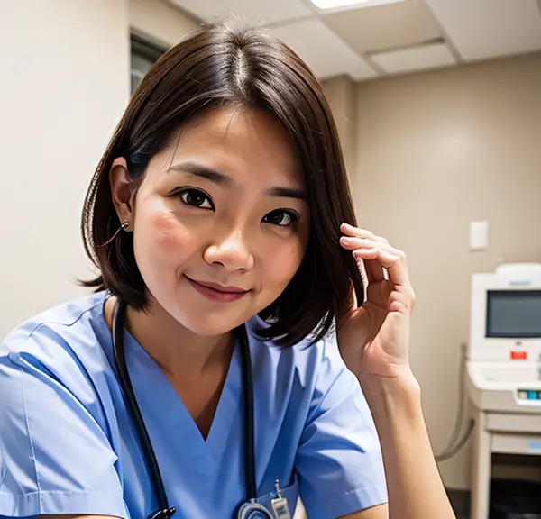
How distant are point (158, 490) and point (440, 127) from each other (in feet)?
8.72

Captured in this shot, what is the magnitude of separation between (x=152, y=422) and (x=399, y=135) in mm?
2613

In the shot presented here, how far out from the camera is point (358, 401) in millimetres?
967

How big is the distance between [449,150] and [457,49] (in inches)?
20.4

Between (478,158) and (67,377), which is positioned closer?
(67,377)

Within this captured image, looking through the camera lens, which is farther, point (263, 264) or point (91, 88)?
point (91, 88)

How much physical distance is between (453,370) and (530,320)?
21.8 inches

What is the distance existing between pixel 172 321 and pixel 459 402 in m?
2.42

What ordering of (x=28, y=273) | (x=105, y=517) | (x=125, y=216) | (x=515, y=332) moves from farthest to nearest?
1. (x=515, y=332)
2. (x=28, y=273)
3. (x=125, y=216)
4. (x=105, y=517)

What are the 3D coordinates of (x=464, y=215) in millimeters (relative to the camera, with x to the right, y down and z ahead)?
(1006, -226, 2945)

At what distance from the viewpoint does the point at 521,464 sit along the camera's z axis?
2809mm

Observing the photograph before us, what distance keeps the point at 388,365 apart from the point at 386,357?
1cm

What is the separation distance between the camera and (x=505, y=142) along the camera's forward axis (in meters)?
2.88

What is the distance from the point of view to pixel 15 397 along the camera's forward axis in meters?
0.70

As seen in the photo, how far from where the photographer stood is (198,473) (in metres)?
0.85

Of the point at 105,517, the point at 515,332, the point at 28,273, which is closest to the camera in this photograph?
the point at 105,517

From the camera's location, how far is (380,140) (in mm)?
3174

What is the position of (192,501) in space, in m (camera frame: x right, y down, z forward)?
(-0.11, 0.35, 0.83)

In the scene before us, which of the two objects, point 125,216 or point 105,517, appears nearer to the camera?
point 105,517

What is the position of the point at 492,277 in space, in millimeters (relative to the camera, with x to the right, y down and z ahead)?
(988, 78, 2529)

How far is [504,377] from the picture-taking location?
2377 millimetres

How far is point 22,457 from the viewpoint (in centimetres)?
69

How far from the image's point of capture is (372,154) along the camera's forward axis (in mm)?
3193
